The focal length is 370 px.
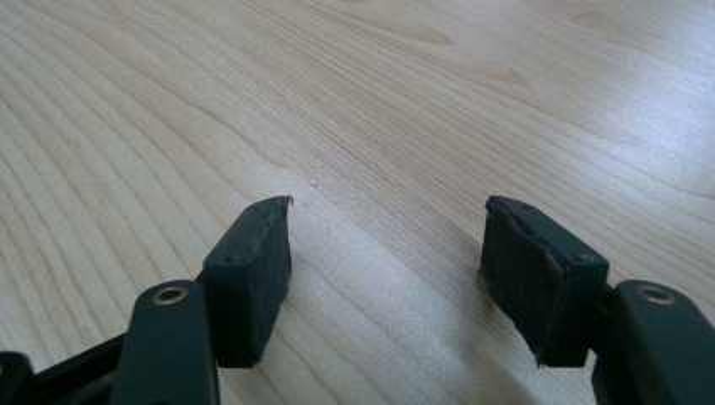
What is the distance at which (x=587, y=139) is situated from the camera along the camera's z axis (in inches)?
5.24

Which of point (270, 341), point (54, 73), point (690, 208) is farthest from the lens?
point (54, 73)

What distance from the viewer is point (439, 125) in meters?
0.137

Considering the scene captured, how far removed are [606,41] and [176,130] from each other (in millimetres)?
185

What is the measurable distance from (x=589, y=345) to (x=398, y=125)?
3.65 inches

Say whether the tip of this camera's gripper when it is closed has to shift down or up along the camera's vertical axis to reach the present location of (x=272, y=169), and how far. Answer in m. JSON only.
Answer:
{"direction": "up", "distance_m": 0.018}

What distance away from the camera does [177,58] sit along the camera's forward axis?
0.514 feet

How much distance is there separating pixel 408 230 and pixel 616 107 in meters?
0.099

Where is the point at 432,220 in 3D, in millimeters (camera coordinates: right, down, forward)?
(24, 6, 116)

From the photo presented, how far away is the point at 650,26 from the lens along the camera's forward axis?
0.548ft

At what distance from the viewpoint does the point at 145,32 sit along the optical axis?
16.6 centimetres

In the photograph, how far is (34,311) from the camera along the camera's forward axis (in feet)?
0.336

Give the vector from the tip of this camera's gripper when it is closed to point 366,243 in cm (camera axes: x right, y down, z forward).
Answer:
(-0.6, 0.6, 0.0)

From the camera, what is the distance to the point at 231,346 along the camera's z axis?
2.64 inches

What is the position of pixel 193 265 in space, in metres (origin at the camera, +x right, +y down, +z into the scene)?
(-0.049, 0.019, 0.109)

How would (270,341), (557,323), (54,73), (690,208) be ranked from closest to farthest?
(557,323) → (270,341) → (690,208) → (54,73)

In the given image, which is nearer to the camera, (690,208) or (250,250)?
(250,250)

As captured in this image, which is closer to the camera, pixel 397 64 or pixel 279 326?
pixel 279 326

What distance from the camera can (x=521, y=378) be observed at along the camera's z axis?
93 millimetres

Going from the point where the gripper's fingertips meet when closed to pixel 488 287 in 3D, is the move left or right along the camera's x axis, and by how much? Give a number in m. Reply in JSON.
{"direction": "right", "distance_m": 0.029}

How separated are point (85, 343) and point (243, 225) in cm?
6.3

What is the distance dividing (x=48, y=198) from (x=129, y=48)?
7.7 centimetres

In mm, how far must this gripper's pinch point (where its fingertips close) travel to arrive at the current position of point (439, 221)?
18

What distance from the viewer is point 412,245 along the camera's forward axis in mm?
112

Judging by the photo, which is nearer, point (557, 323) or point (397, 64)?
point (557, 323)

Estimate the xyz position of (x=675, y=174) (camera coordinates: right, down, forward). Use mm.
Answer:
(109, -9, 125)
